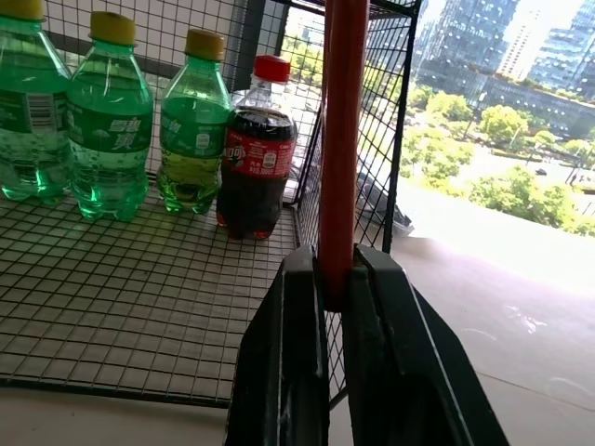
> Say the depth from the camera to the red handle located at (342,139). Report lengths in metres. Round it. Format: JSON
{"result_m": 0.08}
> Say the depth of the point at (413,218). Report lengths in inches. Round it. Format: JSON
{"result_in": 21}
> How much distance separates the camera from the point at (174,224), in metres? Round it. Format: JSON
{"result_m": 0.35}
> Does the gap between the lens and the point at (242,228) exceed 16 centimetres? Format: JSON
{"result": true}
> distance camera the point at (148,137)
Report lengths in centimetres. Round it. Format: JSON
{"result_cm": 31}
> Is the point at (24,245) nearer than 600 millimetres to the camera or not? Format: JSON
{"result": true}
